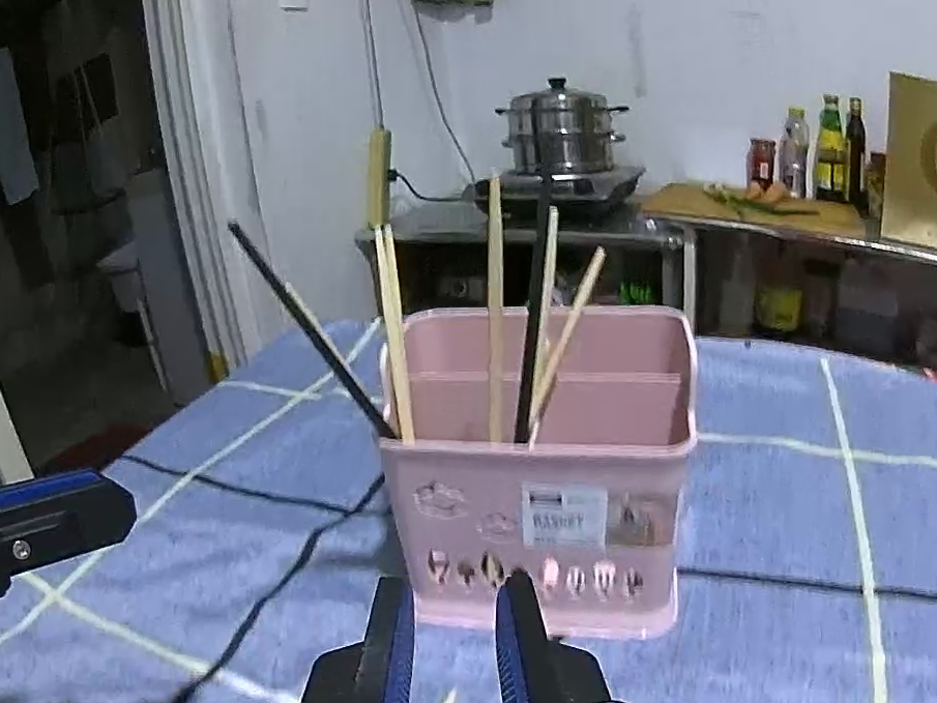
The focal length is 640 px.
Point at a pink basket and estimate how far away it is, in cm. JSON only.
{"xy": [583, 507], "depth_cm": 27.8}
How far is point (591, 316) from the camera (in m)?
0.33
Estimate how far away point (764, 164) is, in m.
1.29
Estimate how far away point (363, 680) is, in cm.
8.9
